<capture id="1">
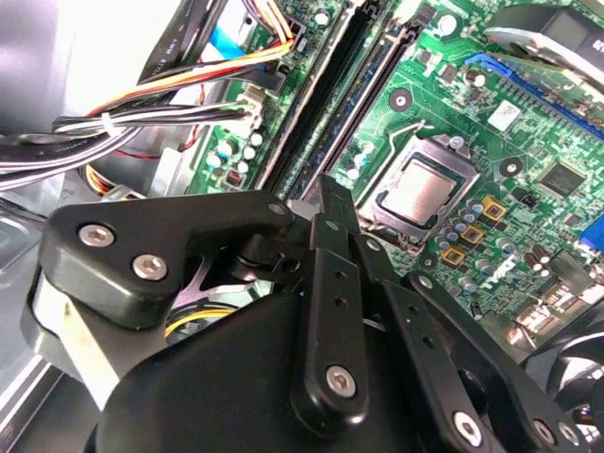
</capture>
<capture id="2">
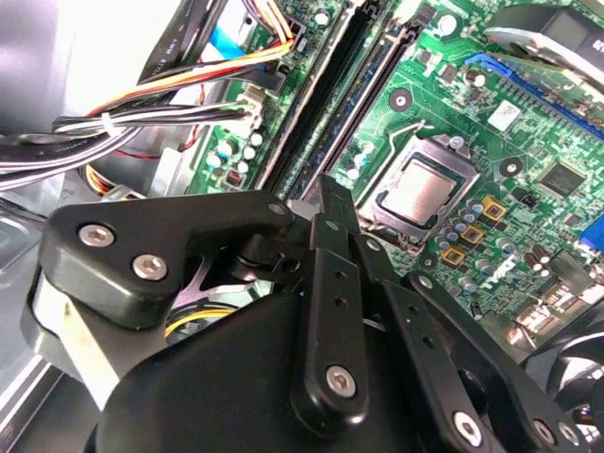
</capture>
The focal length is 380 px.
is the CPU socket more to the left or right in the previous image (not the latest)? Right.
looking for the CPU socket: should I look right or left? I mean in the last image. Right.
